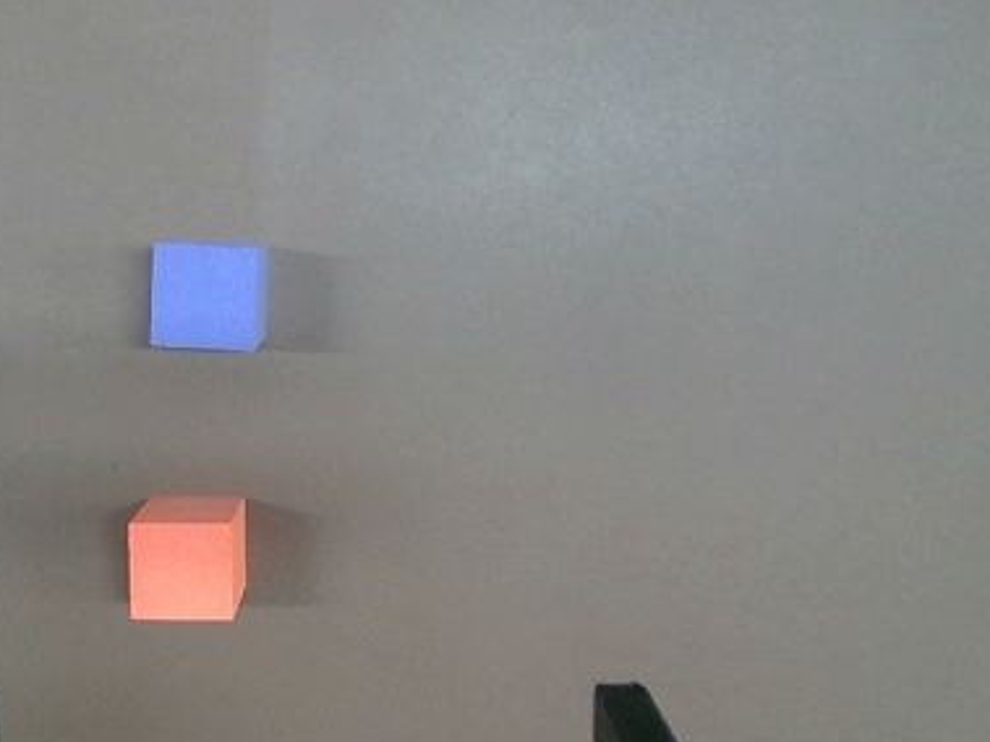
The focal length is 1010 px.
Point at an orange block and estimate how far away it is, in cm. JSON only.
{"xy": [186, 542], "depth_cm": 60.0}
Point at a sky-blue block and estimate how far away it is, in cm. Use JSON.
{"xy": [210, 286], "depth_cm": 58.0}
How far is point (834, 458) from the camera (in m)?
0.645
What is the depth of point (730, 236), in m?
0.630
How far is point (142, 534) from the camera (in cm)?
60.1
